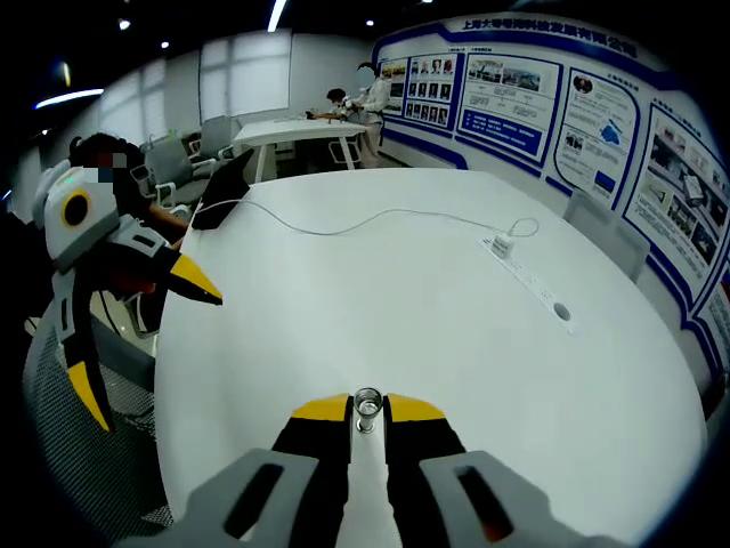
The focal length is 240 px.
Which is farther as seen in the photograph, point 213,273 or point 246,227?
point 246,227

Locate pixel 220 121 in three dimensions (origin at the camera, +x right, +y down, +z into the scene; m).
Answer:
(-1.626, -1.753, 1.810)

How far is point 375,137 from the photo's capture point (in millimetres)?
2214

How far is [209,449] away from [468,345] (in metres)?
0.303

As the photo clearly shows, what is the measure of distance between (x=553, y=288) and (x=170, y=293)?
0.663 m

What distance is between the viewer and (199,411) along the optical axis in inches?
6.70

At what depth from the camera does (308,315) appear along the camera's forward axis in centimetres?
28.0

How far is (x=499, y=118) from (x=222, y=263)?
101.51 inches

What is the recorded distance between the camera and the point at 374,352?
0.824ft

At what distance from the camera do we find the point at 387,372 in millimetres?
234

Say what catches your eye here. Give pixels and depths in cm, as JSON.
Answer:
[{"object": "spring", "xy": [367, 401], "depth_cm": 11.8}]

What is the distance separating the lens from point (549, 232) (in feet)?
1.825

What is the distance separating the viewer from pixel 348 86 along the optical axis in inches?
129.67

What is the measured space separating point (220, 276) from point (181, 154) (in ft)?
6.967

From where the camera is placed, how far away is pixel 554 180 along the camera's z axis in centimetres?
146.8

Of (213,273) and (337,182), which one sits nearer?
(213,273)

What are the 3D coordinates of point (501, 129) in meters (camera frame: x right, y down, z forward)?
(1.291, -1.495, 1.746)
